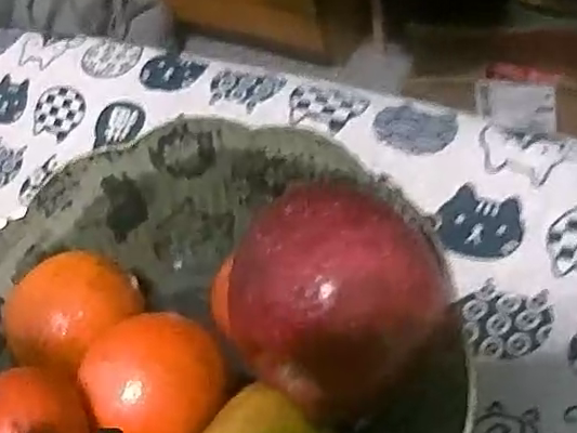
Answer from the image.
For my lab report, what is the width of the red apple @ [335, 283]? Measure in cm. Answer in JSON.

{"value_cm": 6.5}

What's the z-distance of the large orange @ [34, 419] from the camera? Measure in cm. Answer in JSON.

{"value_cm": 19.3}

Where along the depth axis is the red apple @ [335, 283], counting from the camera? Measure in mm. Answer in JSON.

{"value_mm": 191}

